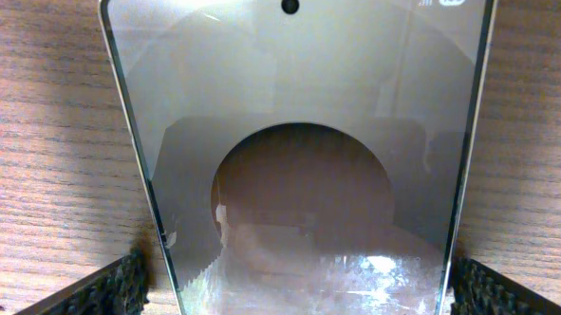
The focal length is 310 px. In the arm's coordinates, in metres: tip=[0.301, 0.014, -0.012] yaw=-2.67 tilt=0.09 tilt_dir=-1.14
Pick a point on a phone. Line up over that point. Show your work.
Phone: pixel (300, 96)
Going straight down, the gripper lands at: (303, 275)
Offset right in the picture: about -0.001 m
Offset up in the picture: about 0.055 m
Picture right, in the arm's axes = (cos(yaw), sin(yaw)) = (cos(-2.67), sin(-2.67)) = (-0.891, -0.454)
Picture up, in the arm's axes = (-sin(yaw), cos(yaw)) = (0.454, -0.891)
Move = offset right * picture right + offset up * picture up = -0.001 * (-0.891, -0.454) + 0.055 * (0.454, -0.891) = (0.026, -0.049) m
Goal = tip + move = (0.301, 0.014) + (0.026, -0.049) = (0.327, -0.035) m
Length of the move = sqrt(0.026^2 + (-0.049)^2) = 0.055 m
Lined up to begin with (within 0.02 m)? 0.055 >= 0.02, so no
